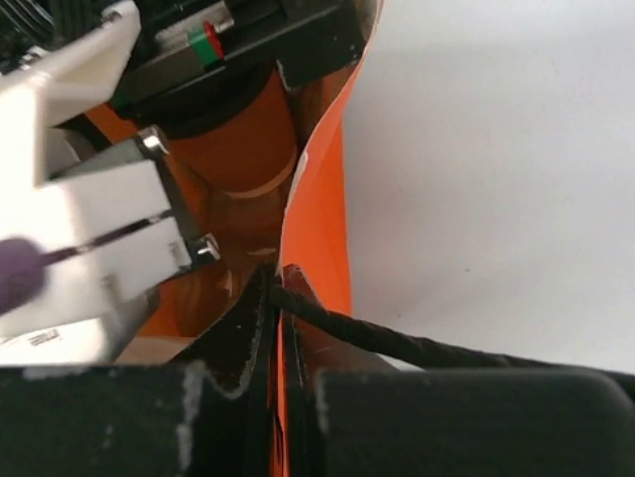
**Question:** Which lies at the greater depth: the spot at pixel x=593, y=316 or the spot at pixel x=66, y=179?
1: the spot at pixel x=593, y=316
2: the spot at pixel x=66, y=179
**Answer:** 1: the spot at pixel x=593, y=316

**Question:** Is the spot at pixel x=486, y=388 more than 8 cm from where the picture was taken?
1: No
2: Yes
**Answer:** 1: No

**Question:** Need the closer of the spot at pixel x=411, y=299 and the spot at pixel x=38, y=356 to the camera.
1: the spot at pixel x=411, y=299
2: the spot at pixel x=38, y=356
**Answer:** 2: the spot at pixel x=38, y=356

